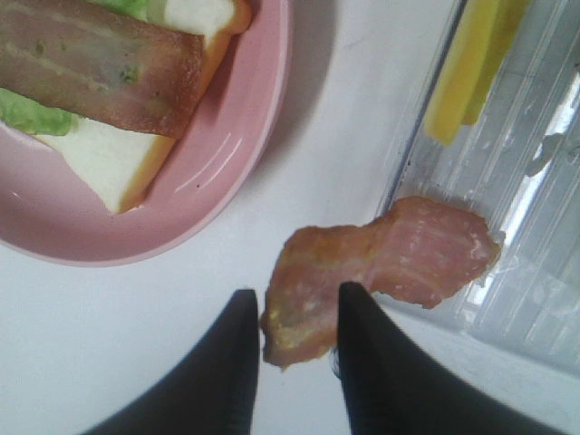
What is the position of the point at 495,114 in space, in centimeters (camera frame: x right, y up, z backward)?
(8.1, 3.4, -18.1)

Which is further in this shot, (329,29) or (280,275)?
(329,29)

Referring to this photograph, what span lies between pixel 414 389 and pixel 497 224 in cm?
14.0

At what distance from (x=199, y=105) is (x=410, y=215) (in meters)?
0.102

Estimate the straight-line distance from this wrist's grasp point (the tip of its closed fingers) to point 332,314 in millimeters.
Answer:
14

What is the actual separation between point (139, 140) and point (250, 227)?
0.214 feet

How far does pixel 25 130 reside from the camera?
201 mm

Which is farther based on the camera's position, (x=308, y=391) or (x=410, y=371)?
(x=308, y=391)

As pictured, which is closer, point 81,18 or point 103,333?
point 81,18

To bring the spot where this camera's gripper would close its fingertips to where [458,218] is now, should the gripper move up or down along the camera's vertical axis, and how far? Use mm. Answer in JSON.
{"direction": "up", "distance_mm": 24}

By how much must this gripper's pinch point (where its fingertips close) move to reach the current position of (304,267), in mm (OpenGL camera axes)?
(3, 14, 6)

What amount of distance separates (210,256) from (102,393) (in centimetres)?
12.0

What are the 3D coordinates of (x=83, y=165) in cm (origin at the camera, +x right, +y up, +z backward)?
(-9.1, 1.5, -20.2)

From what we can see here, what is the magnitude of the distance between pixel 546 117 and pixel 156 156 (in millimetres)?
159

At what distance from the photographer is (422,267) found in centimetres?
18.9

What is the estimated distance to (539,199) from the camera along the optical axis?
0.611ft

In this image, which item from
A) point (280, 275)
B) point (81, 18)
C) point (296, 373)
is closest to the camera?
point (280, 275)

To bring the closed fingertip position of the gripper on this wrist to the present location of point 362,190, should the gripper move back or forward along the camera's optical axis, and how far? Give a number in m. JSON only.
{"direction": "forward", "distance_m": 0.082}

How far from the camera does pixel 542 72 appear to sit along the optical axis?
17.3cm

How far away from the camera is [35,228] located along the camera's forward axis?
222 mm

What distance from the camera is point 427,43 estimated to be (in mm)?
180

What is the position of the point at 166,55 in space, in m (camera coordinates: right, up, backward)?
(-0.046, 0.054, -0.170)

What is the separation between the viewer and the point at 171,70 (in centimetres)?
17.2

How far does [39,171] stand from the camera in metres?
0.228

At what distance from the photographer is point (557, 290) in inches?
7.67

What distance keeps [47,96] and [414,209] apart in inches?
6.18

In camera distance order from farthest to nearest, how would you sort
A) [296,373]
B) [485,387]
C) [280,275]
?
[296,373]
[485,387]
[280,275]
